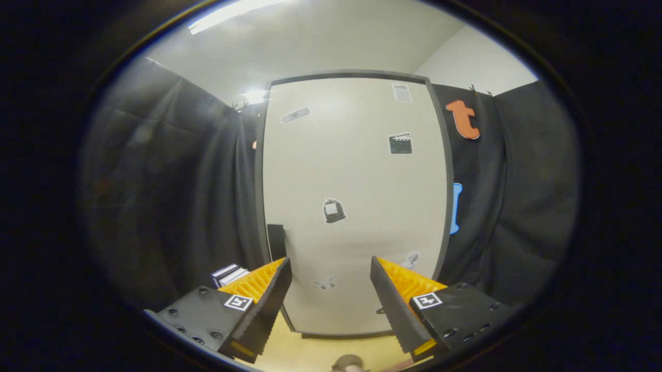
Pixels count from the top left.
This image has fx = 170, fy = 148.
what depth is the surface at (209, 167) at
[A] 71.4 cm
[B] 157.0 cm
A
what depth is the surface at (411, 204) at
[A] 28.9 cm
[B] 299.2 cm
[C] 62.9 cm
[D] 137.2 cm
A
what depth is the surface at (353, 115) at
[A] 28.9 cm
[B] 46.4 cm
A
what depth is the surface at (246, 141) at
[A] 146.9 cm
[B] 90.4 cm
B
what depth is the surface at (376, 157) at
[A] 29.0 cm
[B] 53.9 cm
[C] 15.6 cm
A
what depth is the surface at (455, 156) at
[A] 59.1 cm
[B] 14.2 cm
[C] 28.9 cm
[D] 120.6 cm
A
